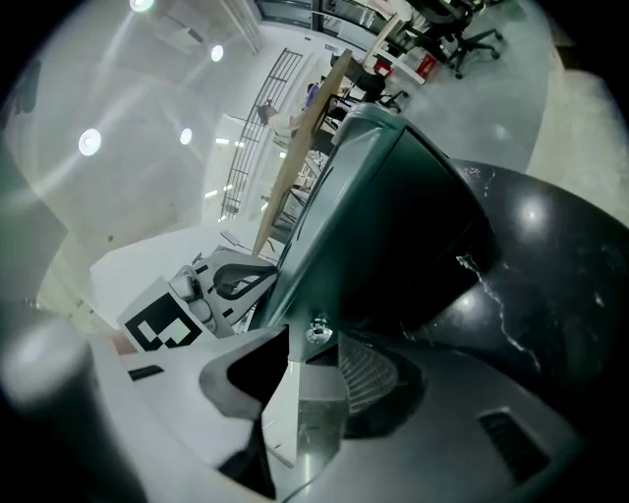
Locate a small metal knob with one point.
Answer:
[317,331]

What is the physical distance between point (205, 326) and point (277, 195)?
562 millimetres

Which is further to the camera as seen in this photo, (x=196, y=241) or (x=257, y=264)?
(x=196, y=241)

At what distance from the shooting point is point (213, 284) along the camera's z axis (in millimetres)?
158

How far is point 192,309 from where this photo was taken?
115 mm

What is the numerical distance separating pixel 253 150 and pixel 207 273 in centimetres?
612.6

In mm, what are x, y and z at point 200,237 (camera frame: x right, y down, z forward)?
(-2453, -361, 2706)

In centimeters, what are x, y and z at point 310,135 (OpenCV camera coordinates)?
(-1.9, -51.0, 53.5)

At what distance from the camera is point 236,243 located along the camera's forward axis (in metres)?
2.622

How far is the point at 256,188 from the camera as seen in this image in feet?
16.977

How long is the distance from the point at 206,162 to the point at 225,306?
23.814 feet

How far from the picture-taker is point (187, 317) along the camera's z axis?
0.347ft

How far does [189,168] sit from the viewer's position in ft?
13.349

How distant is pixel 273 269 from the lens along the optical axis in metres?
0.221

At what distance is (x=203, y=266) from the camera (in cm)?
15.9

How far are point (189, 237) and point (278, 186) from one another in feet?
10.538
